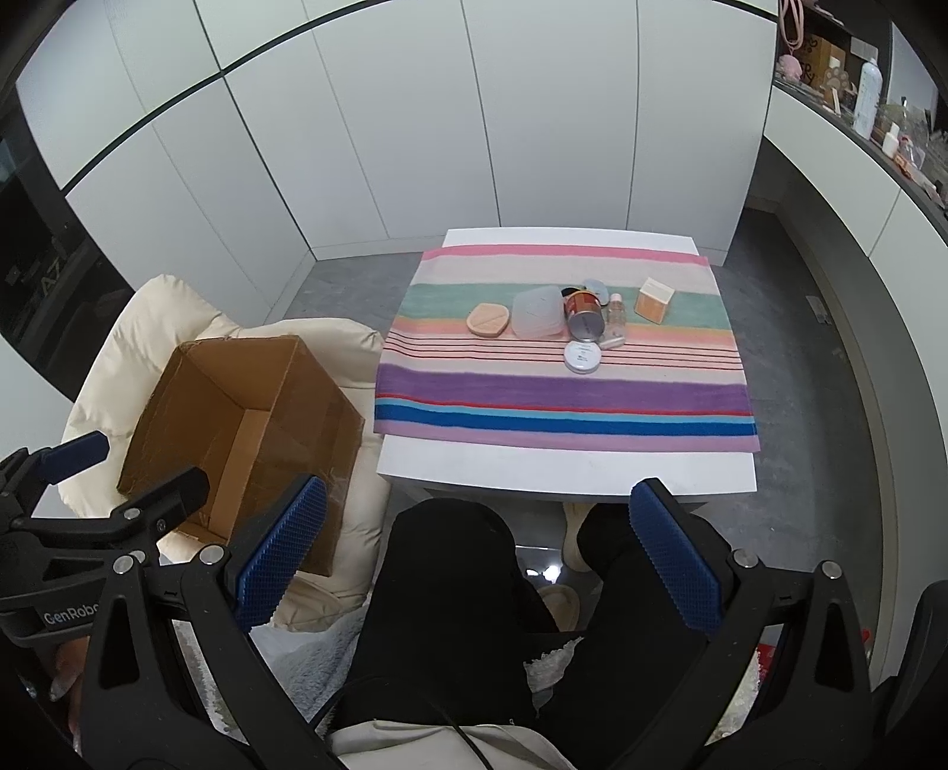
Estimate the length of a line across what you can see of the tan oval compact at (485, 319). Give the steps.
Physical size ≈ 6.9 cm
Endpoints: (466, 318), (509, 322)
Size in pixels = √((509 - 466)² + (322 - 318)²) = 43 px
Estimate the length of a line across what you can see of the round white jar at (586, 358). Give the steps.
Physical size ≈ 5.6 cm
Endpoints: (563, 356), (601, 360)
Size in pixels = √((601 - 563)² + (360 - 356)²) = 38 px
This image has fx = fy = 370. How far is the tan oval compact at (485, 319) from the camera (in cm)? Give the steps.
Depth = focal length · physical size / size in pixels = 370 · 6.9 / 43 = 59.4 cm
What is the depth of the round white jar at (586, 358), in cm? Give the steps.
Depth = focal length · physical size / size in pixels = 370 · 5.6 / 38 = 54.5 cm
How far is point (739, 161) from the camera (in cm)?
78.1
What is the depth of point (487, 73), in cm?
77.1
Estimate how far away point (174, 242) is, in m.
0.791
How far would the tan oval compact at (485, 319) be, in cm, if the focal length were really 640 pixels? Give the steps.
Depth = focal length · physical size / size in pixels = 640 · 6.9 / 43 = 102.7 cm
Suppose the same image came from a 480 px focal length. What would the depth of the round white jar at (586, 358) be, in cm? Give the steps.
Depth = focal length · physical size / size in pixels = 480 · 5.6 / 38 = 70.7 cm
